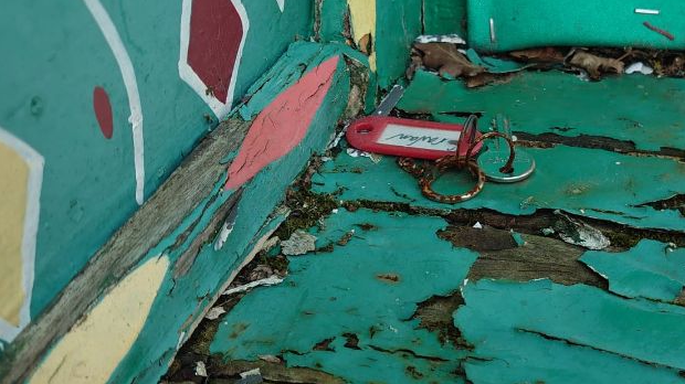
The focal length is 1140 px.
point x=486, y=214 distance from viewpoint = 16 inches.
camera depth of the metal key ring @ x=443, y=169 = 17 inches.
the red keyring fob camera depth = 18 inches.
